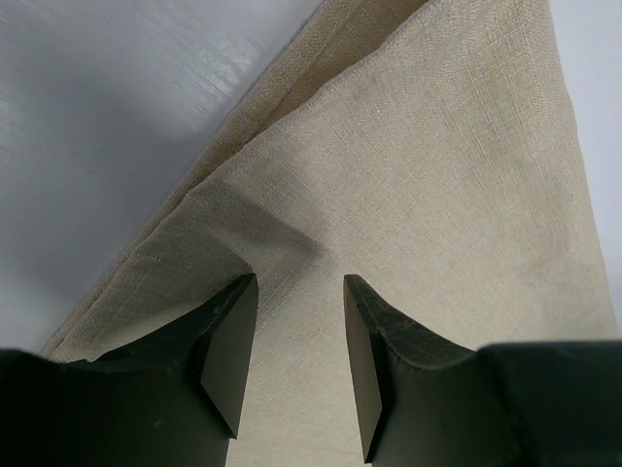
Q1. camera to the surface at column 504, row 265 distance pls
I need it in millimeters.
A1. 235 millimeters

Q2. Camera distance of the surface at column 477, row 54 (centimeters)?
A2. 14.7 centimeters

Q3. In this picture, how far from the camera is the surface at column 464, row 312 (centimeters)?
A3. 24.1 centimeters

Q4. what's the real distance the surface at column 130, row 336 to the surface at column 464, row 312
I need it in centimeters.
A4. 19.3 centimeters

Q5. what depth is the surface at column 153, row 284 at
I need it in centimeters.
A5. 13.3 centimeters

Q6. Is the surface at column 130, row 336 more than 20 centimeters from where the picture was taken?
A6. no

